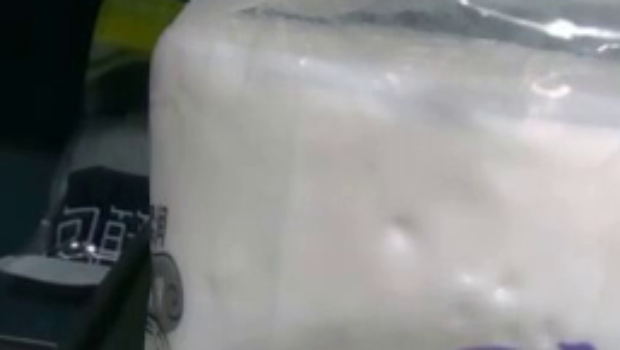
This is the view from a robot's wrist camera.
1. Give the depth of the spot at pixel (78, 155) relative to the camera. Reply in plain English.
Approximately 42.2 cm.
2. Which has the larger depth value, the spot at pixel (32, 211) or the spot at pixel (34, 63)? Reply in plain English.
The spot at pixel (34, 63) is the farther one.
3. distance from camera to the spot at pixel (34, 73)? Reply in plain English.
Depth: 49.8 cm.
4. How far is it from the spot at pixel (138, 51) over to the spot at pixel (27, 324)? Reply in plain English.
Roughly 18.6 cm in a straight line.
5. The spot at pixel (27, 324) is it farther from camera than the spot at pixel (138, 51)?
No
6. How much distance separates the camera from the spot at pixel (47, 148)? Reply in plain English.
Somewhere near 45.8 cm.
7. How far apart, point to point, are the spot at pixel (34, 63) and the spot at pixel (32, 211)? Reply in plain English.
Best guess: 11.9 cm.
